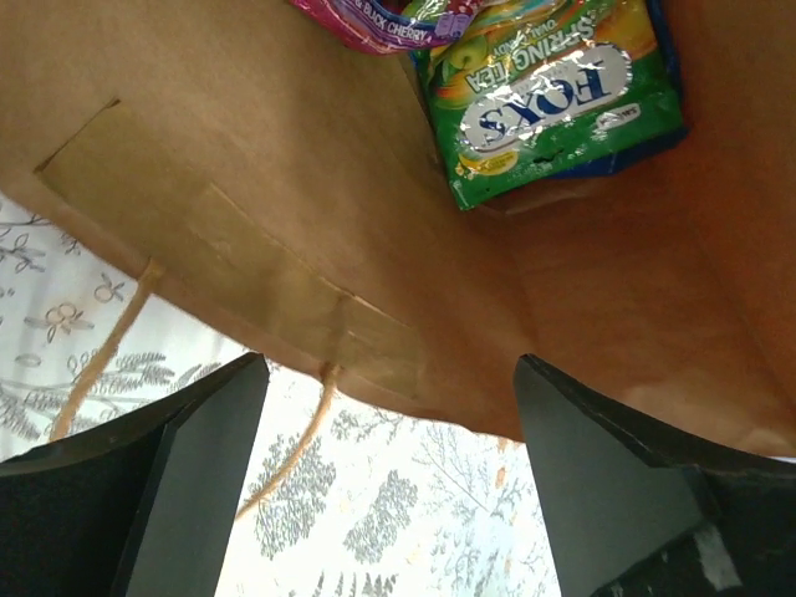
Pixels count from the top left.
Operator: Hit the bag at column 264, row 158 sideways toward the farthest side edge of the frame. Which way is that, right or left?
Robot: right
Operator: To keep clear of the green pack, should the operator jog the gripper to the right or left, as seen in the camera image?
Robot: left
